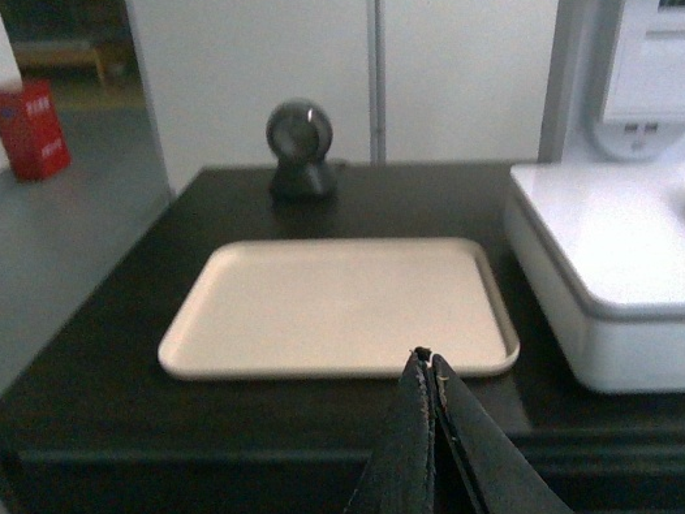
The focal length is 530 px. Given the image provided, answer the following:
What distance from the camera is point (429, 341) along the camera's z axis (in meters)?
0.45

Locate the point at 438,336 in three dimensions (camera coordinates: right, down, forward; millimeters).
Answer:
(83, 69, 451)

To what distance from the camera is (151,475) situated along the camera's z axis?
1.267 ft

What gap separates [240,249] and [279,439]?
0.933 feet

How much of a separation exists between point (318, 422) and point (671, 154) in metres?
0.56

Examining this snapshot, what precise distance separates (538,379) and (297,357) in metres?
0.20

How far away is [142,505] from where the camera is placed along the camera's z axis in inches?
15.76

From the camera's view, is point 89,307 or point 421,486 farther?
point 89,307

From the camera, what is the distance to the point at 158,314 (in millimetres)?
519

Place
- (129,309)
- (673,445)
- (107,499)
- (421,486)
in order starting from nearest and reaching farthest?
(421,486), (673,445), (107,499), (129,309)

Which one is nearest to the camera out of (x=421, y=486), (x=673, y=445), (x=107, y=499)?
(x=421, y=486)

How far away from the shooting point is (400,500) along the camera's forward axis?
0.07m

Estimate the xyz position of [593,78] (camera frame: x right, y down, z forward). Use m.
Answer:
(0.289, -0.206, 0.587)

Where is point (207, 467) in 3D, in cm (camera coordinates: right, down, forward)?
(-9.5, 15.0, 37.7)

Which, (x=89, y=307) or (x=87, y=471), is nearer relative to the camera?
(x=87, y=471)

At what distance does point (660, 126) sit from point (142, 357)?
61.6 cm

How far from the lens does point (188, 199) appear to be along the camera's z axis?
767 mm

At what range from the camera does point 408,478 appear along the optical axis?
0.225 feet

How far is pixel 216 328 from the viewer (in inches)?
19.13

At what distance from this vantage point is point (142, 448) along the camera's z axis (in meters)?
0.38

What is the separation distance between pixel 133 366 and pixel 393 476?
427mm

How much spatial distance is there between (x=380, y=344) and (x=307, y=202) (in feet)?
1.10

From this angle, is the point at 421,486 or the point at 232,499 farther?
the point at 232,499
